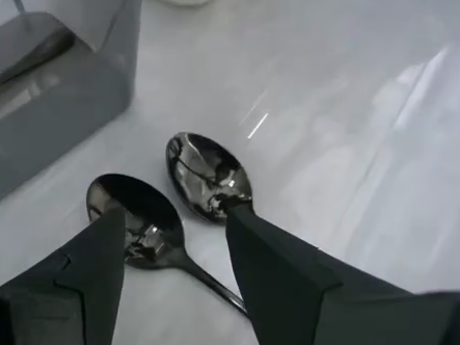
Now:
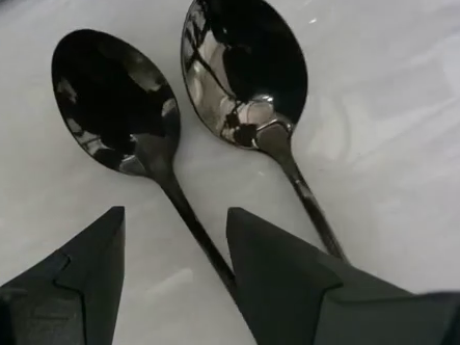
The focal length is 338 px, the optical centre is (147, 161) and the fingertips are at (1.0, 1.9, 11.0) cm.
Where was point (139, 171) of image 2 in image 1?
[165, 264]
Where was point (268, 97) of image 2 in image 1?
[232, 182]
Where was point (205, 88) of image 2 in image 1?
[190, 187]
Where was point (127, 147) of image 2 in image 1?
[151, 252]
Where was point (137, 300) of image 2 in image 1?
out of view
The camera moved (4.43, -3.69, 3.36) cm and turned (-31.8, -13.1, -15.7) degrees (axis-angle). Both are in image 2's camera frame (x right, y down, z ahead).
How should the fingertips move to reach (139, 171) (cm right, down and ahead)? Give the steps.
Match in image 1: (165, 264)
Lens distortion: small
With the camera's turn undone = (165, 264) rotated by (31.8, 13.1, 15.7) degrees = (242, 85)
Parallax in x = 242 − 139 = 103 px
Pixels from centre = 242 − 147 = 95 px
Depth = (focal length × move right − pixels from centre × move ahead) / parallax = (338 × 4.43 − 95 × 3.36) / 103 = (1497.34 − 319.2) / 103 = 1178.14 / 103 = 11.4 cm
Right of the camera = (x − centre x) × depth / focal length = (139 − 147) × 11.4 / 338 = -0.3 cm
Down from the camera = (y − centre y) × depth / focal length = (171 − 161) × 11.4 / 338 = 0.3 cm
Offset = (right, down, depth) − fingertips = (-0.3, 0.3, 11.4) − (1.0, 1.9, 11.0) = (-1.3, -1.6, 0.4) cm
Is that point where the fingertips would close? maybe
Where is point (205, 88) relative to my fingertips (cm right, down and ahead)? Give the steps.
Match in image 1: (190, 187)
Lens distortion: small
With the camera's turn undone = (190, 187) rotated by (31.8, 13.1, 15.7) degrees = (302, 9)
Parallax in x = 302 − 205 = 97 px
Pixels from centre = 302 − 147 = 155 px
Depth = (focal length × move right − pixels from centre × move ahead) / parallax = (338 × 4.43 − 155 × 3.36) / 97 = (1497.34 − 520.8) / 97 = 976.54 / 97 = 10.1 cm
Right of the camera = (x − centre x) × depth / focal length = (205 − 147) × 10.1 / 338 = 1.7 cm
Down from the camera = (y − centre y) × depth / focal length = (88 − 161) × 10.1 / 338 = -2.2 cm
Offset = (right, down, depth) − fingertips = (1.7, -2.2, 10.1) − (1.0, 1.9, 11.0) = (0.7, -4.1, -0.9) cm
Is that point where the fingertips would close? no
